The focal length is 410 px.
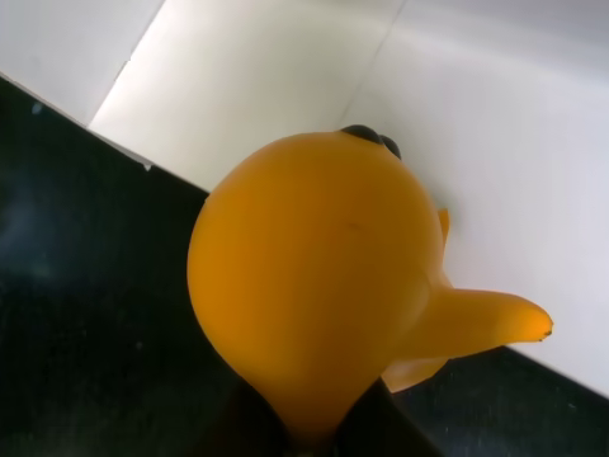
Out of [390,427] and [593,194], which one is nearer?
[390,427]

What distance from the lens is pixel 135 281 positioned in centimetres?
34.0

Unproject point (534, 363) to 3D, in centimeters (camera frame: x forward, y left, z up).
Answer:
(26.1, -14.3, -8.4)

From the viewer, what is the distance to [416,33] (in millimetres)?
232

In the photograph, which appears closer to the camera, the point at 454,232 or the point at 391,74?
the point at 454,232

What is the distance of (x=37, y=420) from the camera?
32.2 cm

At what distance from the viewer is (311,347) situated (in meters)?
0.08

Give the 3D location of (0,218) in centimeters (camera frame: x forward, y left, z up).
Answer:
(39.3, 30.4, 1.0)

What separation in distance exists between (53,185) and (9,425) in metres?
0.22

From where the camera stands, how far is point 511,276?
0.19 meters

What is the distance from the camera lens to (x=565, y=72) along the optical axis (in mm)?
207

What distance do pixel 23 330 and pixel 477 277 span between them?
0.37 m

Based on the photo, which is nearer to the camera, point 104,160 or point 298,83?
point 298,83

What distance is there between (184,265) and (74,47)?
173 mm

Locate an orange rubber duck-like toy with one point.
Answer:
(319, 273)

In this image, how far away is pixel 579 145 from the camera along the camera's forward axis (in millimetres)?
197

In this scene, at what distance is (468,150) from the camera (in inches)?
8.21

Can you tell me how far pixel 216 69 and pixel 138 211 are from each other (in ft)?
0.53
